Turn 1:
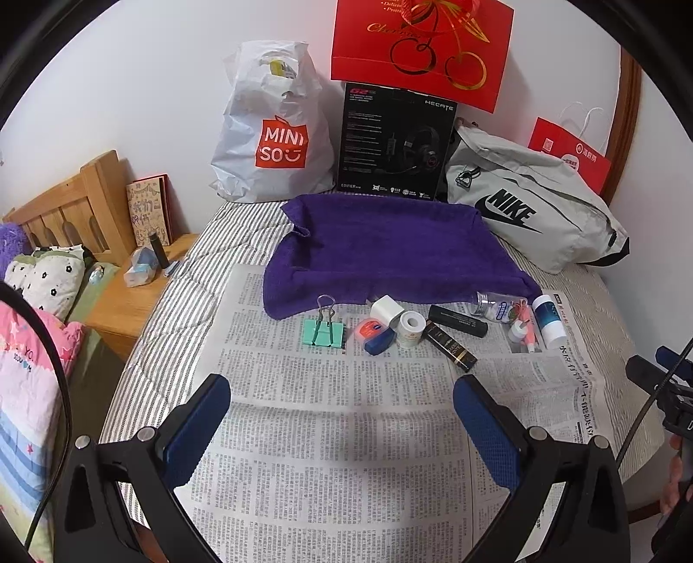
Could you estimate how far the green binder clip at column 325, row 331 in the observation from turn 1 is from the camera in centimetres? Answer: 28.3
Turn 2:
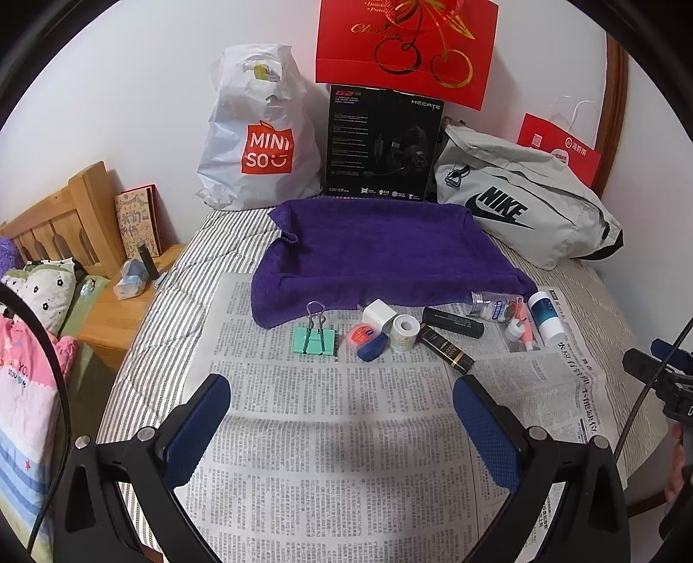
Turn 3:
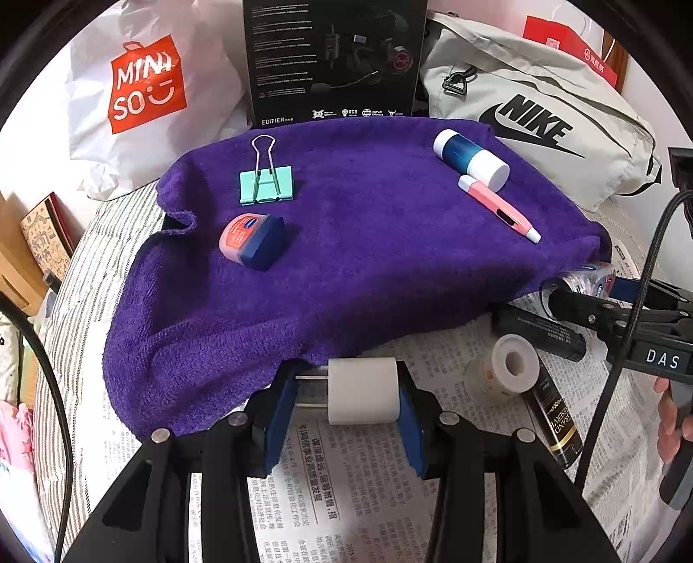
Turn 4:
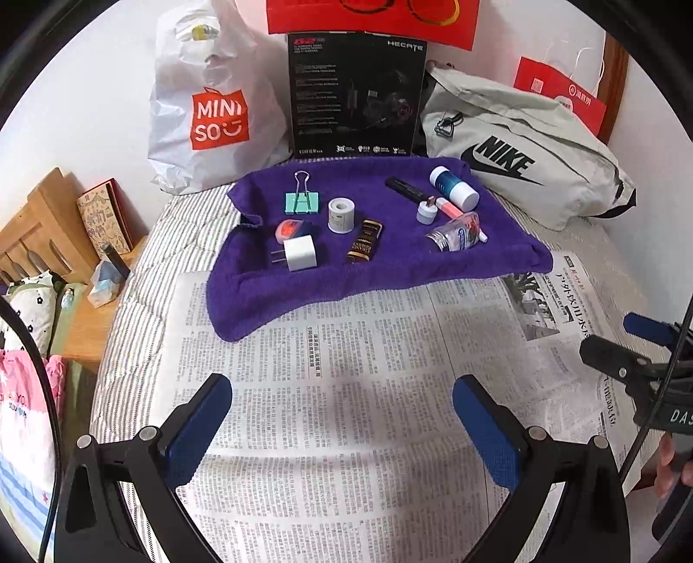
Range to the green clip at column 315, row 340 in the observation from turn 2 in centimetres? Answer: 27.4
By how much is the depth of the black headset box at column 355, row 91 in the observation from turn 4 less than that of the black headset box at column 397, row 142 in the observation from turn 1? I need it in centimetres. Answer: 11.6
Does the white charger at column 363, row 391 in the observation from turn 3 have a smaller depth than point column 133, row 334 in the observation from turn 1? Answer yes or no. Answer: yes
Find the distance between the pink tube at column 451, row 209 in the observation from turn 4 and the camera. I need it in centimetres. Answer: 31.9
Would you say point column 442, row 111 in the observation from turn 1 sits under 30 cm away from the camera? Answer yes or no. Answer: no
